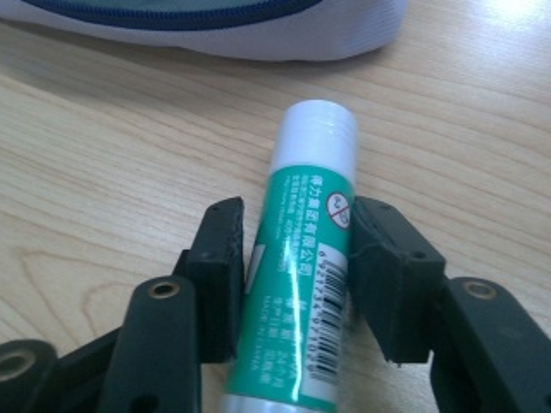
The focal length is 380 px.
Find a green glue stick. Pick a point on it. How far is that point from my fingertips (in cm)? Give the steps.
Where the fingertips would meet: pixel (295, 228), depth: about 11.2 cm
Green glue stick: pixel (302, 258), depth: about 8.1 cm
Ahead = object depth - fingertip depth = 8.1 - 11.2 = -3.1 cm
Right of the fingertips: about -0.1 cm
Down from the fingertips: about 0.5 cm
Straight-line distance = sqrt(ahead^2 + right^2 + down^2) = sqrt((-3.1)^2 + (-0.1)^2 + 0.5^2) = 3.1 cm
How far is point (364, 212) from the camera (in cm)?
8.9
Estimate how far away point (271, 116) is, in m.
0.146
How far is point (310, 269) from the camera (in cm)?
8.0
